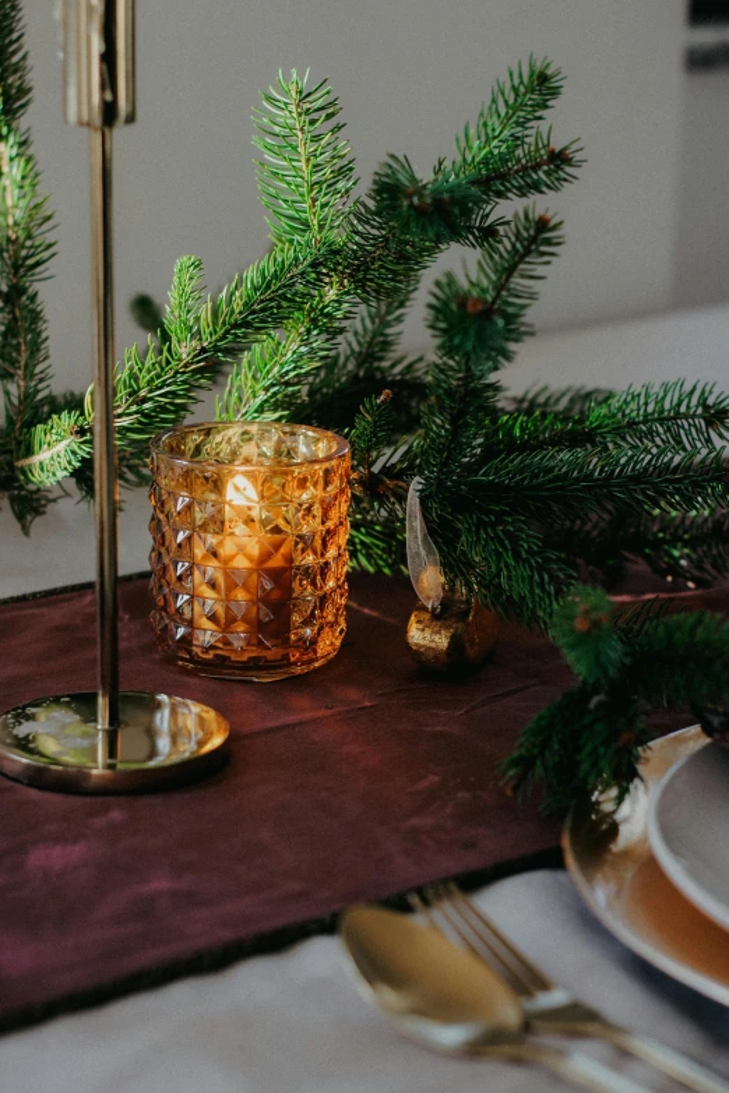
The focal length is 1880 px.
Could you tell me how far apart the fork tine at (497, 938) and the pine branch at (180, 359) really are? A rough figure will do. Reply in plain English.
I get 303 millimeters.
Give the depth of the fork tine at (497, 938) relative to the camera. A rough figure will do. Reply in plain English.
521 millimeters, roughly.
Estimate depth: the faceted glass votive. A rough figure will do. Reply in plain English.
666 millimeters, roughly.
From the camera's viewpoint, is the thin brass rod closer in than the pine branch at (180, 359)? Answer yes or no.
Yes
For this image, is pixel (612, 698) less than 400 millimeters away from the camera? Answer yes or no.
No
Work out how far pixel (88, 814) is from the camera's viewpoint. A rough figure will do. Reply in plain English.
I'd say 587 millimeters.
